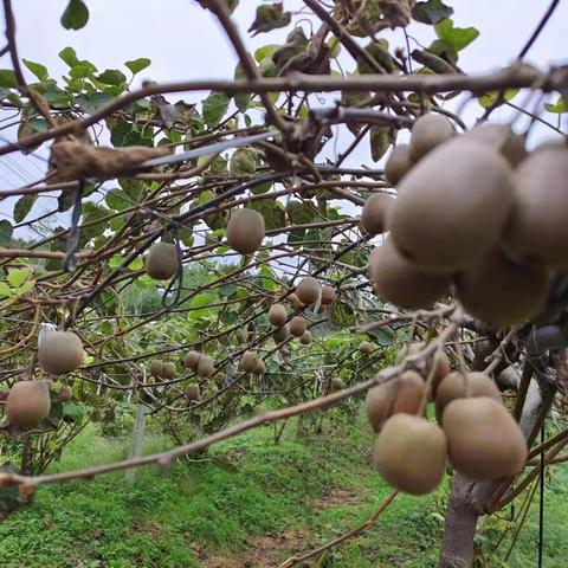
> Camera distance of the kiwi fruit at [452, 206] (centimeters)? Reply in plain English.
The distance between the lens and the kiwi fruit at [452, 206] is 43.0 cm.
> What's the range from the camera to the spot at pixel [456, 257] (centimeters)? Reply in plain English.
Looking through the camera, the spot at pixel [456, 257] is about 43.6 cm away.
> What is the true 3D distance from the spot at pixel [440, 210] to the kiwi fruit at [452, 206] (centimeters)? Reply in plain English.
distance from the spot at pixel [440, 210] to the kiwi fruit at [452, 206] is roughly 0.6 cm
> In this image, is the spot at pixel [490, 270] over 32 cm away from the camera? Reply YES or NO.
YES
